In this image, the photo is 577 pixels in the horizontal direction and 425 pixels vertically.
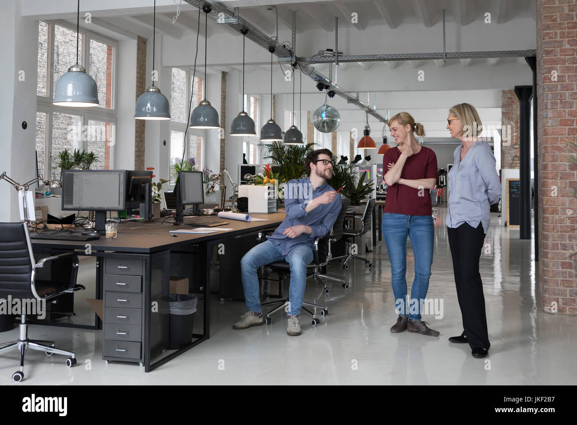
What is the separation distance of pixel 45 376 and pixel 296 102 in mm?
13436

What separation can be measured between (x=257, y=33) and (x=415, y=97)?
28.9 feet

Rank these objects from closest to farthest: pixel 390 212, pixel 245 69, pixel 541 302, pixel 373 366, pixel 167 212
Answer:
pixel 373 366, pixel 390 212, pixel 541 302, pixel 167 212, pixel 245 69

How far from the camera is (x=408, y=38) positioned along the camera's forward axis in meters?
9.03

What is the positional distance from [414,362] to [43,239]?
8.25 ft

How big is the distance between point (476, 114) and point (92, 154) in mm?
6636

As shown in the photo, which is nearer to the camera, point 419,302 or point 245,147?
point 419,302

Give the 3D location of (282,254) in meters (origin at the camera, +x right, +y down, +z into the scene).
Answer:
(-0.04, 0.34, 4.57)

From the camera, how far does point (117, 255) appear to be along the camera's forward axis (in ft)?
11.1

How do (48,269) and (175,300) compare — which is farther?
(48,269)

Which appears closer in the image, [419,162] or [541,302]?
[419,162]

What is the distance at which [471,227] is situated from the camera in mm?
3672

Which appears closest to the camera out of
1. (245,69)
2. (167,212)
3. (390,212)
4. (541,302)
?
(390,212)

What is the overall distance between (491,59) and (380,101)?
462cm

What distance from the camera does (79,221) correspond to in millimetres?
5219

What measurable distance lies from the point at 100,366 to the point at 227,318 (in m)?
1.45

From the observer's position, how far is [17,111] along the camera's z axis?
690cm

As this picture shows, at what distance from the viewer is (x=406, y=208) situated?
13.5 ft

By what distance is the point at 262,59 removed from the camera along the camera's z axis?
9.73 m

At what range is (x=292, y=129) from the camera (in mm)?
10156

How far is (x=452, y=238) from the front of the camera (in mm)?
3828

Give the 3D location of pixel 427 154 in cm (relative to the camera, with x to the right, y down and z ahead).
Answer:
(103, -43, 422)

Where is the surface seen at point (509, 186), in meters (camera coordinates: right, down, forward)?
(5.50, -0.66, 14.08)
